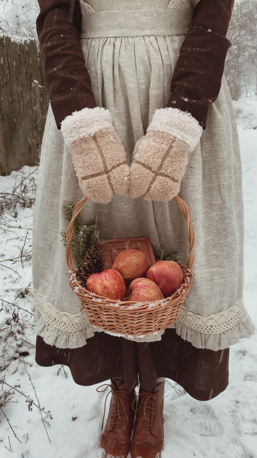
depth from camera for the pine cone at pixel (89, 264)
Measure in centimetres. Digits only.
124
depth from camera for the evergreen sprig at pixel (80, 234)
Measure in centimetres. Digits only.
126
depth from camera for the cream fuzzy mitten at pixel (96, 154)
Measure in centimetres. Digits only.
115
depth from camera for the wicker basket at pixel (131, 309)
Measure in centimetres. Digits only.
108
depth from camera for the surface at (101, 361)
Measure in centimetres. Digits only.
152
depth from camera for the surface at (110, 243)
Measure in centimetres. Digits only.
132
